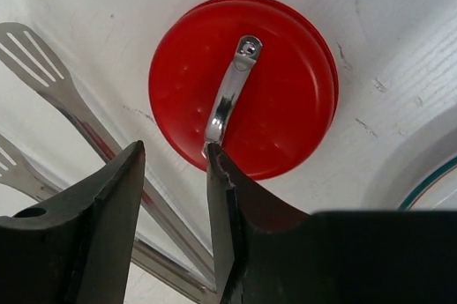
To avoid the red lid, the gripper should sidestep left.
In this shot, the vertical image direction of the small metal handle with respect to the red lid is up.
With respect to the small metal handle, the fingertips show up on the left side of the frame.
